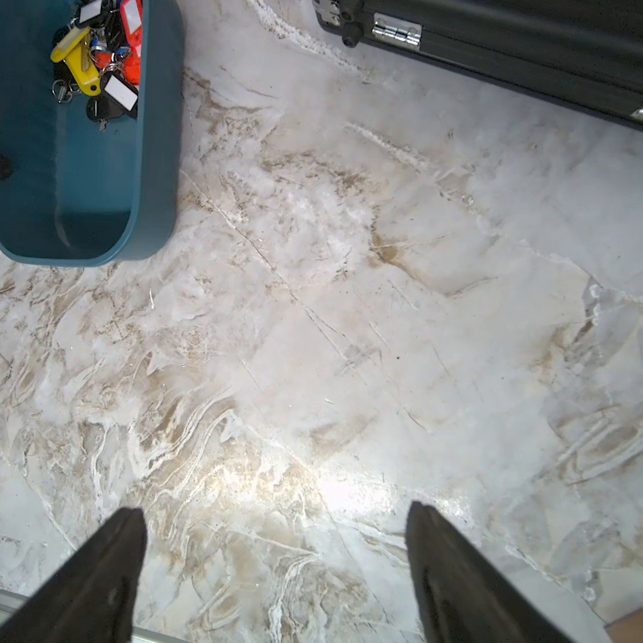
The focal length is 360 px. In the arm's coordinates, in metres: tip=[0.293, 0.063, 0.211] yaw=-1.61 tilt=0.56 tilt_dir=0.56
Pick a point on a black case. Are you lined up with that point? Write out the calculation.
Black case: at (551, 44)
Spot straight below the gripper: (363, 388)
Offset right in the picture ≈ 0.103 m
Offset up in the picture ≈ 0.189 m
Picture right, in the arm's axes = (cos(yaw), sin(yaw)) = (cos(-1.61), sin(-1.61)) = (-0.039, -0.999)
Picture up, in the arm's axes = (-sin(yaw), cos(yaw)) = (0.999, -0.039)
Move = offset right × picture right + offset up × picture up = 0.103 × (-0.039, -0.999) + 0.189 × (0.999, -0.039) = (0.185, -0.110) m
Target = tip + move = (0.293, 0.063) + (0.185, -0.110) = (0.478, -0.047) m
Length of the move = √(0.185² + (-0.110)²) = 0.215 m
Lined up (within 0.02 m)? 0.215 ≥ 0.02, so no
